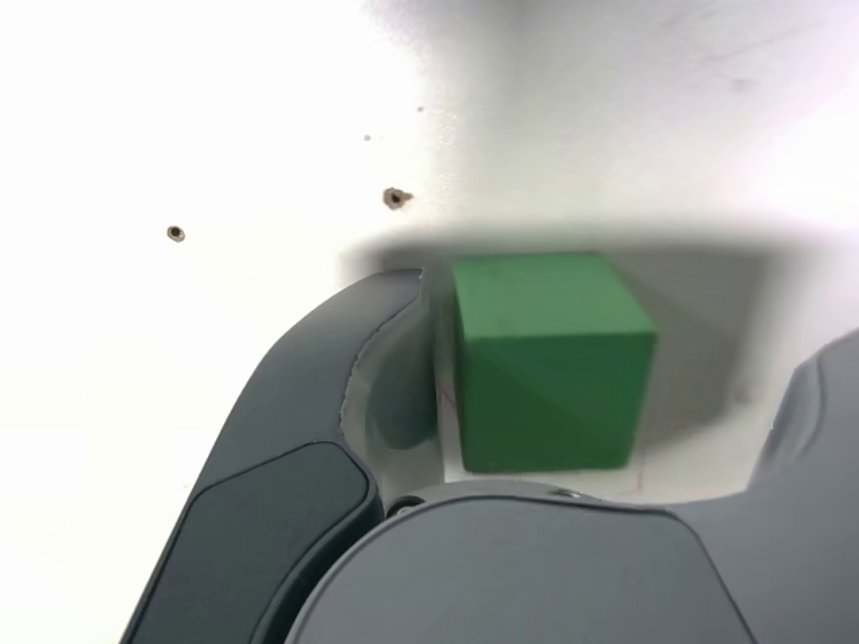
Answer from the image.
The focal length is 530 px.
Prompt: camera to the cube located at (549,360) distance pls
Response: 11 centimetres

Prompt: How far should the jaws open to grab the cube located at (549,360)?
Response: 4 centimetres

